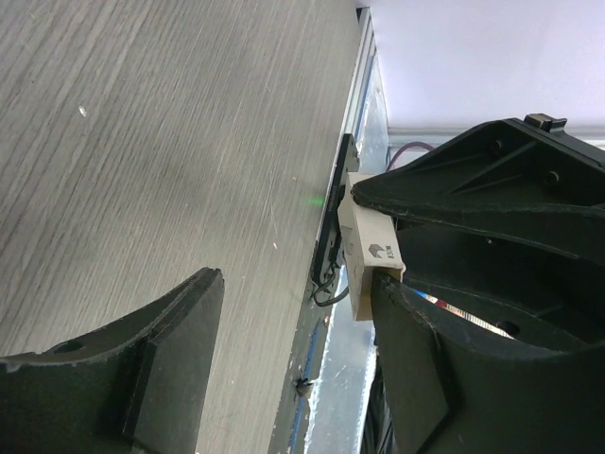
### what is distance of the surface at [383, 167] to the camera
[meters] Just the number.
0.756

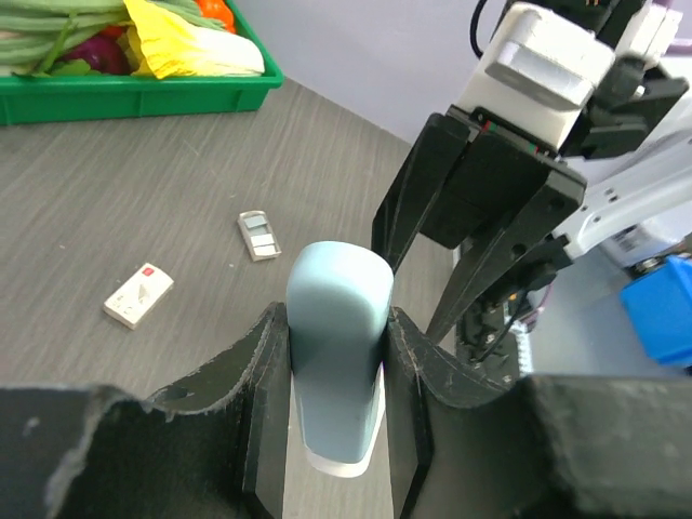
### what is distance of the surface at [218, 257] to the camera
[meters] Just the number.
0.447

